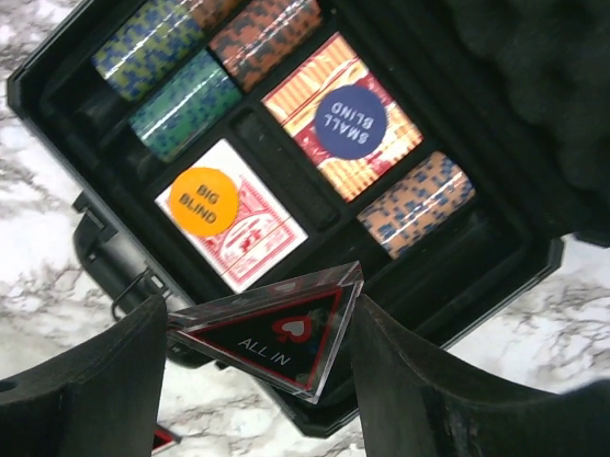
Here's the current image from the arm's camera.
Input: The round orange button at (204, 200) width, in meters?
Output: Close to 0.048 m.
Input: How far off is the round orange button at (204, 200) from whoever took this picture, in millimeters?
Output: Roughly 297 mm from the viewpoint.
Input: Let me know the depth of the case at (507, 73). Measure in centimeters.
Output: Somewhere near 24.4 cm.
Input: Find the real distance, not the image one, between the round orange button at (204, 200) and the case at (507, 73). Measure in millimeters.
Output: approx 201 mm
